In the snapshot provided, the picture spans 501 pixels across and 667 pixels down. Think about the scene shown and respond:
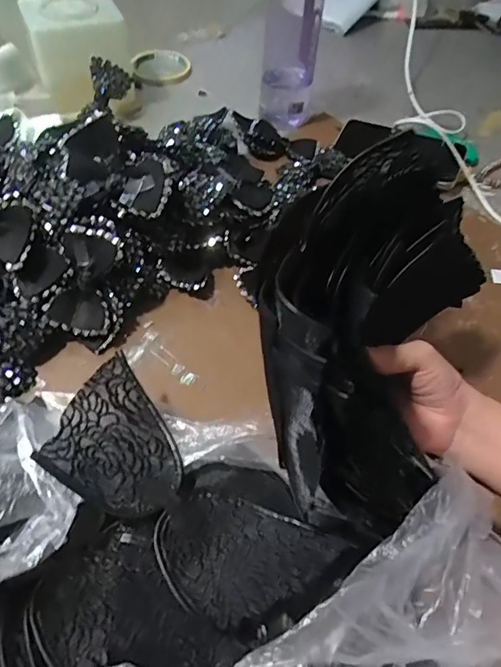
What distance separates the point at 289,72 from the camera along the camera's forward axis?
660mm

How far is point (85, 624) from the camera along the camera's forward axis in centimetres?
28.7

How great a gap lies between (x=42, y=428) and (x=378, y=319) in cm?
24.3

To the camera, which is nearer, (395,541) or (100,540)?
(395,541)

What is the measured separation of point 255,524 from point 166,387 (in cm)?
15.6

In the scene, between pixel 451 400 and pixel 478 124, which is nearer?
pixel 451 400

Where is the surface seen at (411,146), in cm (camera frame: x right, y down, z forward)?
(19.9, -23.2, 61.3)

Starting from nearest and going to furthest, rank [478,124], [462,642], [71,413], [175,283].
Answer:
1. [462,642]
2. [71,413]
3. [175,283]
4. [478,124]

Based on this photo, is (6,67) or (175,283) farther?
(6,67)

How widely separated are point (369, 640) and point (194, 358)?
0.881 feet

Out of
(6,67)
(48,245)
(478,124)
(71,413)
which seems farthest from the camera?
(478,124)

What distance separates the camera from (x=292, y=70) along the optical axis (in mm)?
661

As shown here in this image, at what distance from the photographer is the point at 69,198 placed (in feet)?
1.38

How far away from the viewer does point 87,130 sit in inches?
17.56

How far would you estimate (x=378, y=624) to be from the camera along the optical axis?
24.1cm

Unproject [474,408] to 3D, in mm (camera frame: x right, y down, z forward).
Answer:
(167, 56, 368)

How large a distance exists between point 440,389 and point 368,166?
169 mm

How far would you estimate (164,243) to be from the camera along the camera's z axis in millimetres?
483

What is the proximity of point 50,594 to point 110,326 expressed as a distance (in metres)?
0.22

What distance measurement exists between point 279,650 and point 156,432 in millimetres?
173

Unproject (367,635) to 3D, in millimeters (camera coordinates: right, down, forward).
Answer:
(55, 141, 232)

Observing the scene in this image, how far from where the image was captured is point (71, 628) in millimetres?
283

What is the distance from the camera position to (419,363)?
1.163 ft
